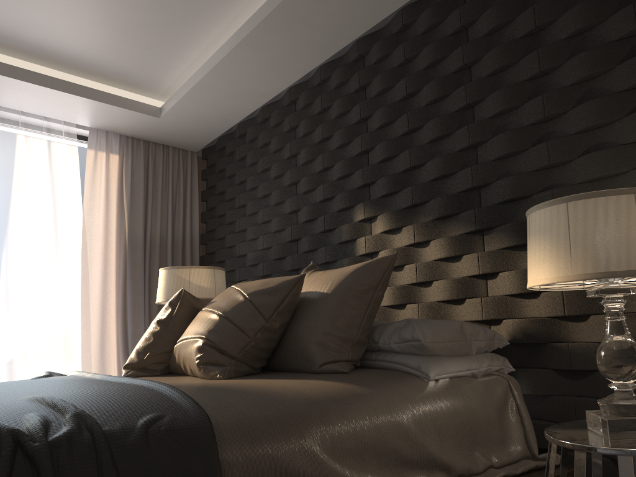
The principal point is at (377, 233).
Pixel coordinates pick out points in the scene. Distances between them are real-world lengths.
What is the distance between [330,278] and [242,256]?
7.42 feet

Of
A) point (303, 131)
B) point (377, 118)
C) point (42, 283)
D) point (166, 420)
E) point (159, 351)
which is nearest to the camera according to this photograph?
point (166, 420)

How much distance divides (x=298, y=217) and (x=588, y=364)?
2.25m

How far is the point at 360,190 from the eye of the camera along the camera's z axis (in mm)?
3182

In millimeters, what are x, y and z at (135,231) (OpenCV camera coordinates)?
(-2043, -14, 4606)

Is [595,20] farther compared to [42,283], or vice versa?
[42,283]

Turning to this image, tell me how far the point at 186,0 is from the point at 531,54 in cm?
203

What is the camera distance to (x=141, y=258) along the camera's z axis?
4569 mm

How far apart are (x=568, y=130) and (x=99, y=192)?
12.4ft

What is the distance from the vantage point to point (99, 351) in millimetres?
4258

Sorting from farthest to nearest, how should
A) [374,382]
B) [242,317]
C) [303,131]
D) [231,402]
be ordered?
1. [303,131]
2. [242,317]
3. [374,382]
4. [231,402]

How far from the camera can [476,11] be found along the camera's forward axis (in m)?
2.57

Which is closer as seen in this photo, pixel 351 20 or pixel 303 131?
pixel 351 20

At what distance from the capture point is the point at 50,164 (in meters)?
4.24

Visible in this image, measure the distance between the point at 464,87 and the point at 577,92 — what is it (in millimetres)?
581

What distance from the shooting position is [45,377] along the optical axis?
232cm

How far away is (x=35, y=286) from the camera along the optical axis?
4.02 metres

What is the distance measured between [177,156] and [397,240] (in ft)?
9.77

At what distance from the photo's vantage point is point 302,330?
2.16m

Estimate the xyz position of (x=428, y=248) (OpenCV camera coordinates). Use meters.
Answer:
(0.25, 0.07, 2.71)

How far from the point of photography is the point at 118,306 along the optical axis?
4.35 metres

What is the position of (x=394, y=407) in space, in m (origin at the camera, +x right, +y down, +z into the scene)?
(0.05, 0.55, 1.73)
